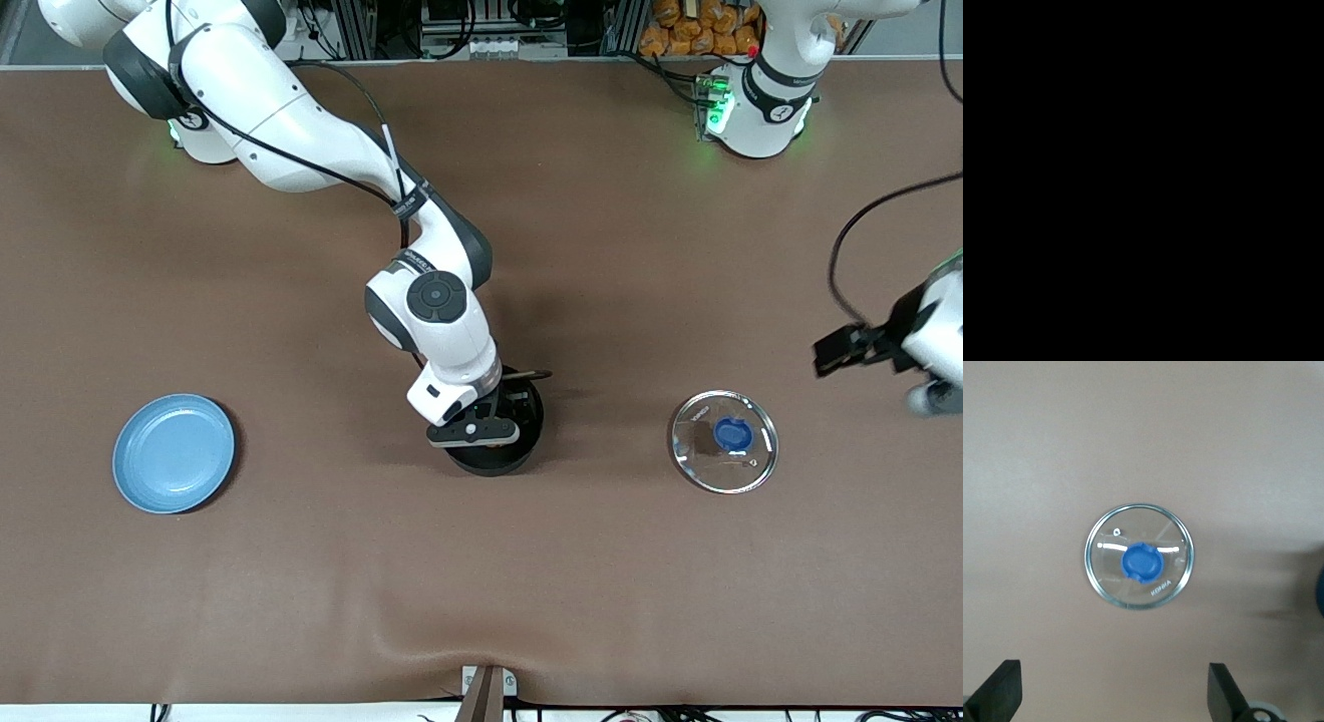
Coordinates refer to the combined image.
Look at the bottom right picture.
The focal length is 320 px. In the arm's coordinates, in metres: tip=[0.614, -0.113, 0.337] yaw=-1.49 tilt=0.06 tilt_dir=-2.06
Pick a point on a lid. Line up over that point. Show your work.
Lid: pixel (1139, 557)
Going straight down, the gripper lands at: (1117, 573)
Gap right in the image ≈ 0.033 m
Gap up in the image ≈ 0.031 m
Image right, in the arm's axes = (cos(yaw), sin(yaw)) = (cos(-1.49), sin(-1.49)) = (0.081, -0.997)
Image up, in the arm's axes = (-sin(yaw), cos(yaw)) = (0.997, 0.081)
Move = gap right × image right + gap up × image up = 0.033 × (0.081, -0.997) + 0.031 × (0.997, 0.081) = (0.034, -0.030) m
Target = tip + move = (0.614, -0.113) + (0.034, -0.030) = (0.648, -0.143) m
Length of the move = √(0.034² + (-0.030)²) = 0.045 m
Lined up before the move (within 0.02 m)? 0.045 ≥ 0.02, so no
